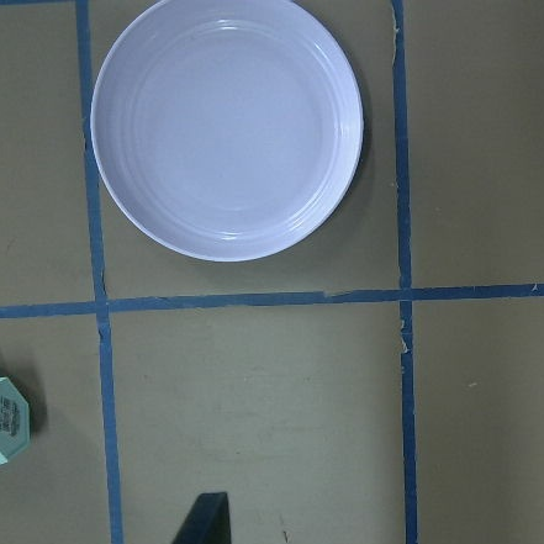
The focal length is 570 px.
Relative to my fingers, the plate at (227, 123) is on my left.
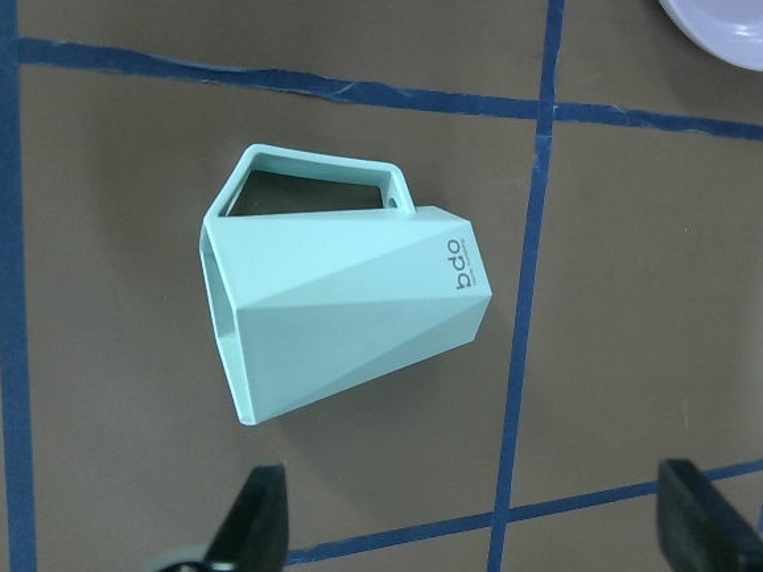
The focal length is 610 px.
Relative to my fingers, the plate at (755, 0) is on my right.
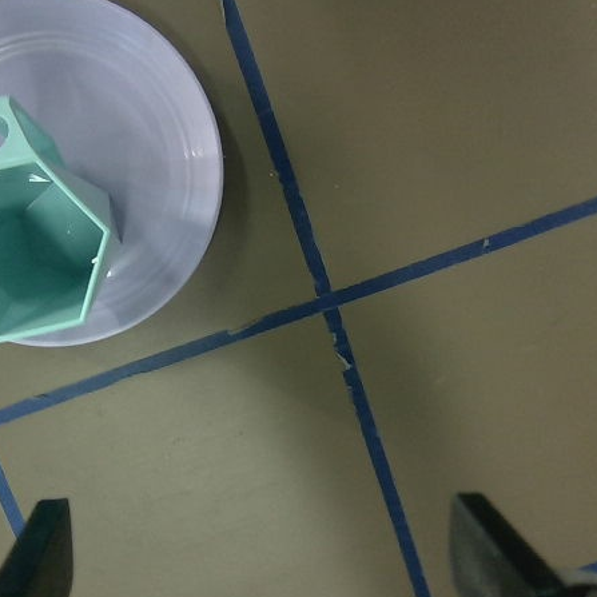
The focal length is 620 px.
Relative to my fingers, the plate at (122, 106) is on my left.
